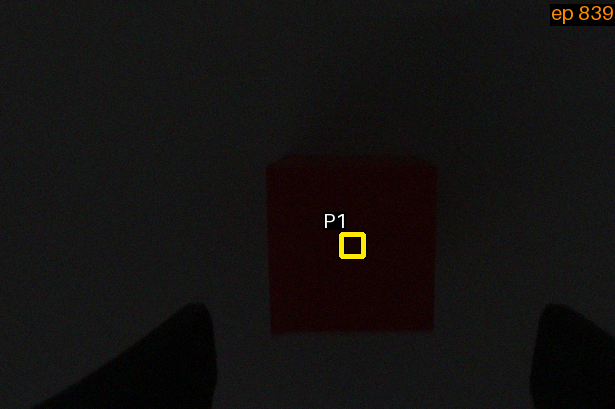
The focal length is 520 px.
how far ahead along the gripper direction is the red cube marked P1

Approx. 3.7 cm.

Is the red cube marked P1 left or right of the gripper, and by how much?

Left: 0.5 cm.

